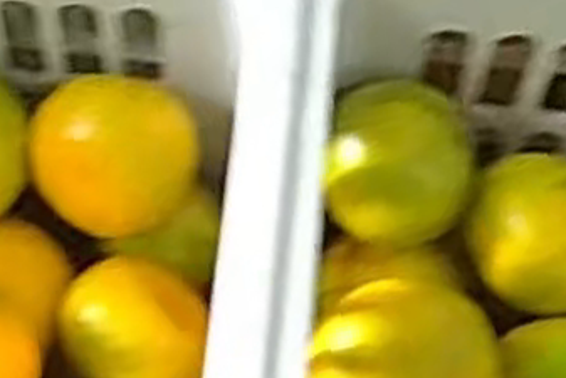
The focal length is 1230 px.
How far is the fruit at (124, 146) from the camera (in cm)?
47.4
